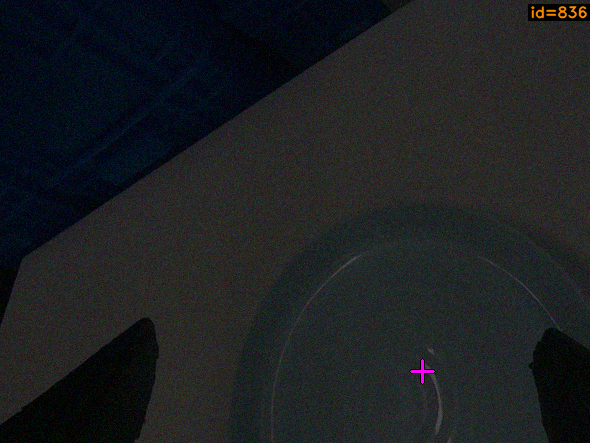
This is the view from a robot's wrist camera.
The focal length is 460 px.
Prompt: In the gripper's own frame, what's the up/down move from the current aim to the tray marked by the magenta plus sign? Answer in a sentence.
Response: In the end effector frame, the vertical misalignment between the approach axis and the tray marked by the magenta plus sign is 8.5 cm down.

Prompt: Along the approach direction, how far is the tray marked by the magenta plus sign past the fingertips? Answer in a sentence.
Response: In the pointing direction, the distance still to close between the jaws and the tray marked by the magenta plus sign is 6.9 cm.

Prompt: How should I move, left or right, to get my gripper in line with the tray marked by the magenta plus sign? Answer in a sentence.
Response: Compared with the jaws, the tray marked by the magenta plus sign is off to the right.

